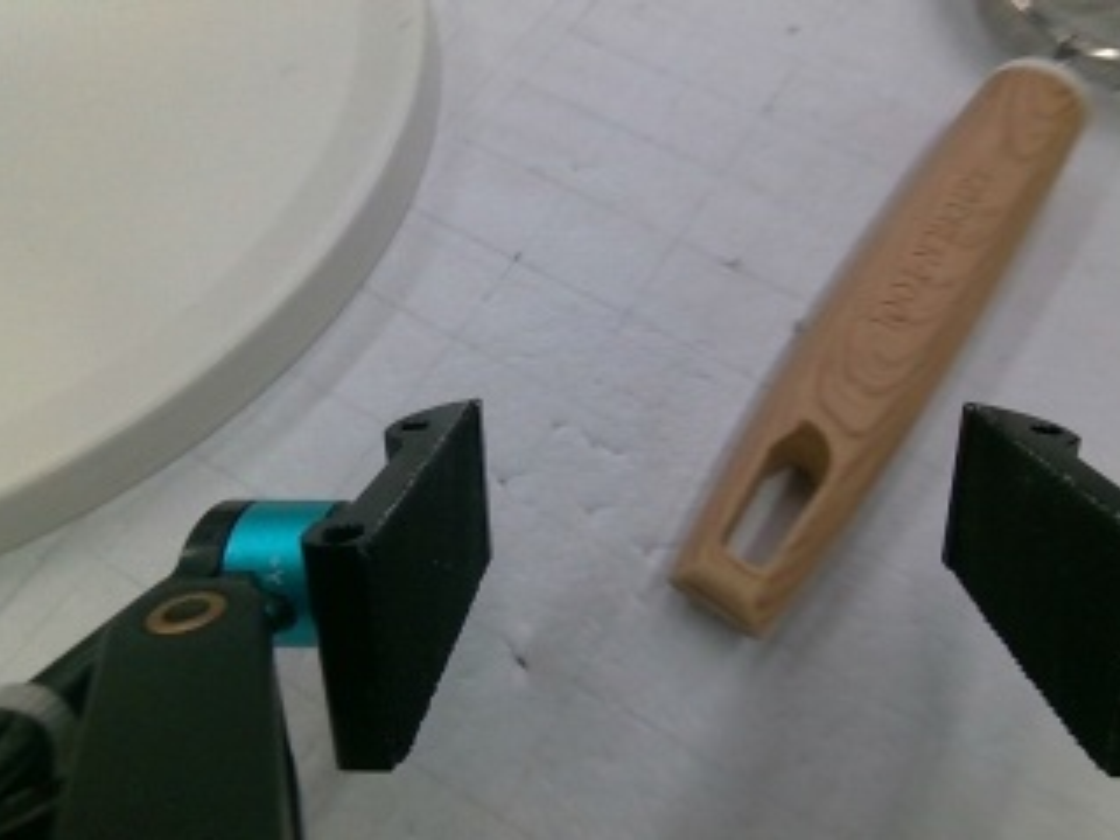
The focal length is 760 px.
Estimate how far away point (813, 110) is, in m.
0.166
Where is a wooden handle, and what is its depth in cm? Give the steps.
Location: (834, 414)
Edge pixels: (822, 301), (938, 373)
Span in pixels = √((938 - 822)² + (373 - 301)²) = 137 px
Real span ≈ 2.2 cm
Depth = focal length × real span / span in pixels = 760 × 2.2 / 137 = 12.2 cm
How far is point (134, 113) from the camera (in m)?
0.140
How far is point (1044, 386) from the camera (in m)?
0.140
